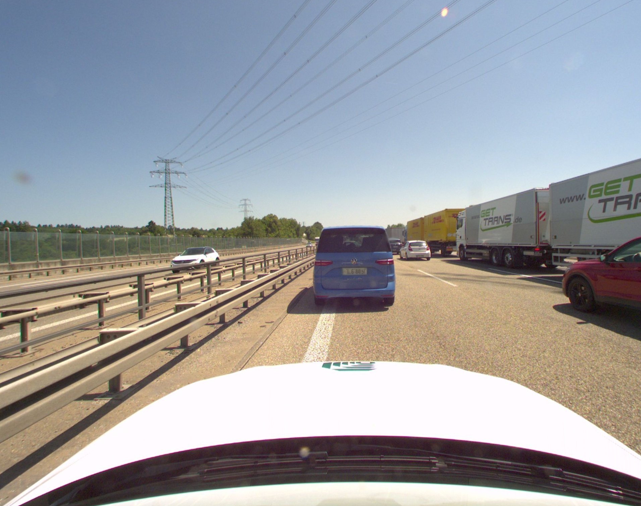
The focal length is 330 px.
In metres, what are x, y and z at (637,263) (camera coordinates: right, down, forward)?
(5.27, 0.18, 5.03)

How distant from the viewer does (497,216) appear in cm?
1665

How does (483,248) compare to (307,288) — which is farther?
(483,248)

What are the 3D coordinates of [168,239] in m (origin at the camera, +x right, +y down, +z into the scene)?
(-19.74, -1.88, 44.55)

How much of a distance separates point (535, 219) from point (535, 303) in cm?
781

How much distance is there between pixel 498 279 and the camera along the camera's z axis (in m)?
11.7

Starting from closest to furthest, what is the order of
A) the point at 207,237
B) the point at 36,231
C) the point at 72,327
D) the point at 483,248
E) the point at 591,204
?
the point at 72,327 → the point at 591,204 → the point at 483,248 → the point at 36,231 → the point at 207,237

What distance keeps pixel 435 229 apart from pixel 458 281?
64.3 ft

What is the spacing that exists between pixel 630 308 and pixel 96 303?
9.51m

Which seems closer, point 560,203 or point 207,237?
point 560,203

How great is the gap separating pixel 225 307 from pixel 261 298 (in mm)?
3177

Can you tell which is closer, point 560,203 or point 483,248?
point 560,203

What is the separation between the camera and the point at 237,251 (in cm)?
7084

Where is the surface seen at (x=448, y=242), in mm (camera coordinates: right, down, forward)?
(10961, -846, 26911)

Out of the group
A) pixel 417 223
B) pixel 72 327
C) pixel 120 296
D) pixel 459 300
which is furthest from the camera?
pixel 417 223

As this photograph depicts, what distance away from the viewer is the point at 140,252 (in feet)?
127

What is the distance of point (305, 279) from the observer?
12.6 meters

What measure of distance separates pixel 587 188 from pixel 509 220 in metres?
5.43

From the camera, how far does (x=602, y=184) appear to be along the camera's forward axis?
9502mm

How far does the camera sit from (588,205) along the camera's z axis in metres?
10.2

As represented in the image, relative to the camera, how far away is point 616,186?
9.06 meters

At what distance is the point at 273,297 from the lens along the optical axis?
8.51m

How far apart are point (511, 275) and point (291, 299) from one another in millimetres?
9689
